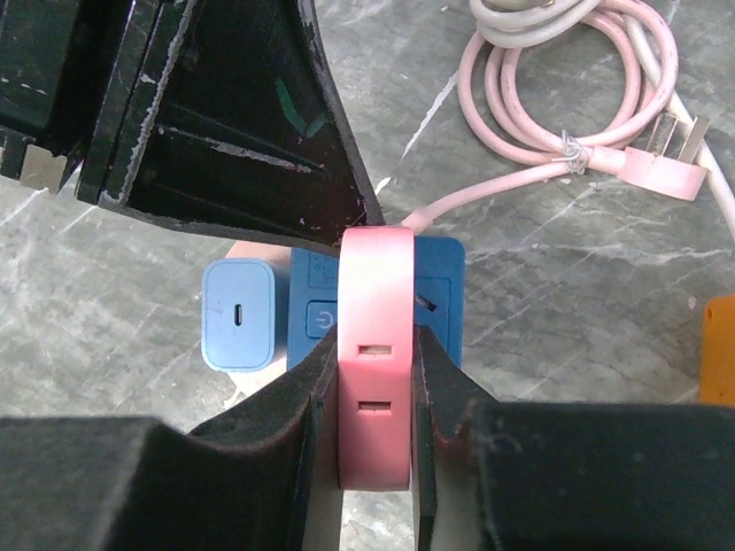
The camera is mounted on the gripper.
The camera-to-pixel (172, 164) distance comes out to 12.9 cm.
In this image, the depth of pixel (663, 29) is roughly 22.5 cm.
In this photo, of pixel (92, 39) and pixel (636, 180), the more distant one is pixel (636, 180).
